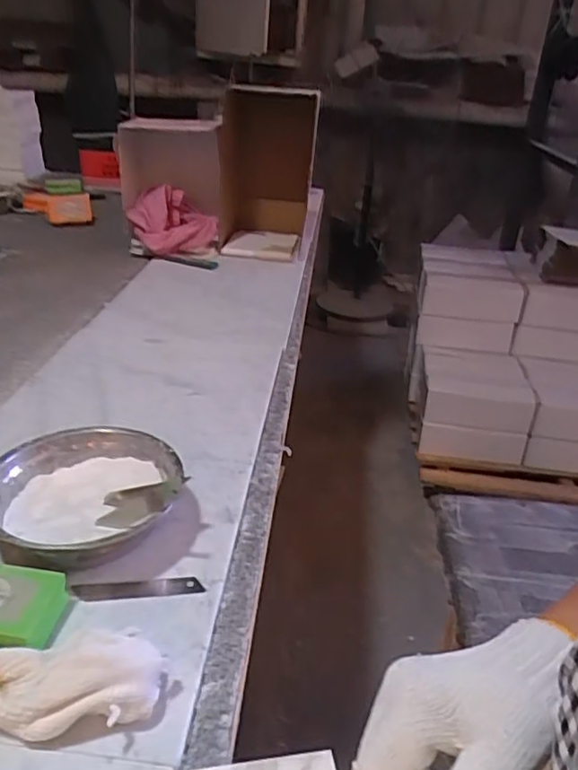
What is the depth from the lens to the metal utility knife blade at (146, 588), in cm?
48.5
